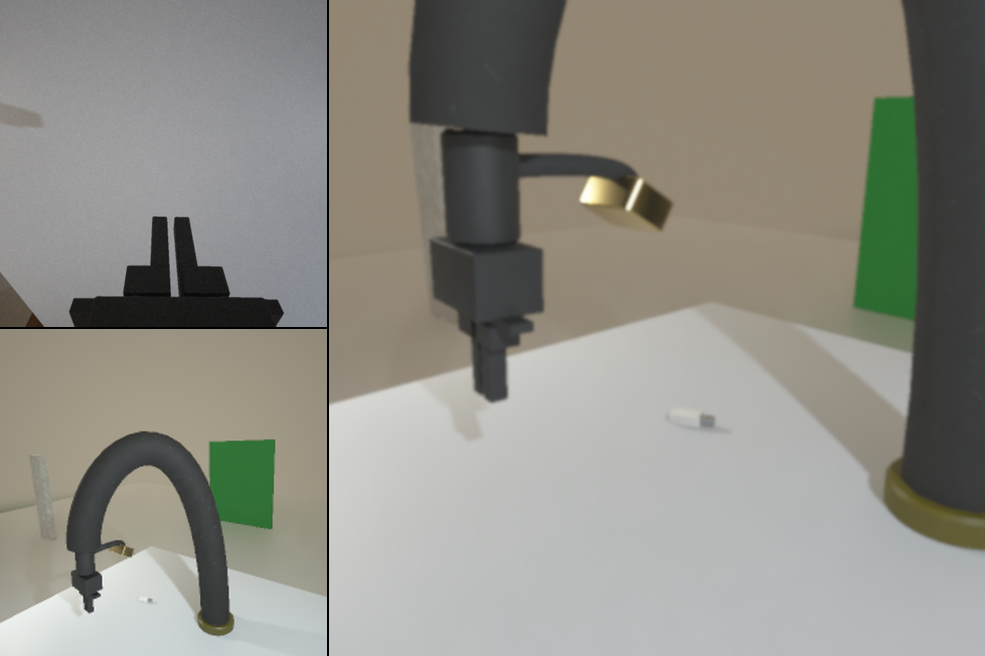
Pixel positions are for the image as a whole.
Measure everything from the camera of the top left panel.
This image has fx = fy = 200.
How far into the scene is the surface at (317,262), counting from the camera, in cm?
31.1 cm

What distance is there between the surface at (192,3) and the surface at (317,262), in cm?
38.0 cm

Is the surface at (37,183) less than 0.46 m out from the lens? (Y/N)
Y

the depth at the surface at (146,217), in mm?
257 mm

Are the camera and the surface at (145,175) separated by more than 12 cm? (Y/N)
Y

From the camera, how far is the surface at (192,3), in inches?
5.7 in

